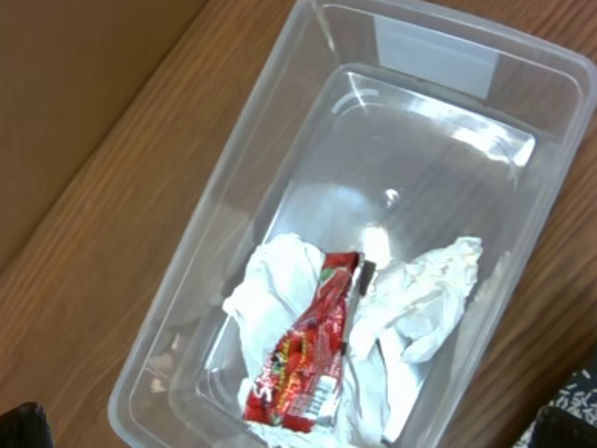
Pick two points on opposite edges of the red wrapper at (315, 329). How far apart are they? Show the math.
Actual size ~ 12.8 cm
Edges: (283, 426), (341, 252)
Apparent size = sqrt((341 - 283)**2 + (426 - 252)**2) = 183 px
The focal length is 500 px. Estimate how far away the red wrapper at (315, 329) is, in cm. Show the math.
Distance = focal length * actual size / apparent size = 500 * 12.8 / 183 = 35.0 cm
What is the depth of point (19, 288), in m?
0.48
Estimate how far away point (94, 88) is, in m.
0.43
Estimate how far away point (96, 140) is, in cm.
47.0
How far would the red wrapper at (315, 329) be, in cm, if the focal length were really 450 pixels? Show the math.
Distance = focal length * actual size / apparent size = 450 * 12.8 / 183 = 31.5 cm
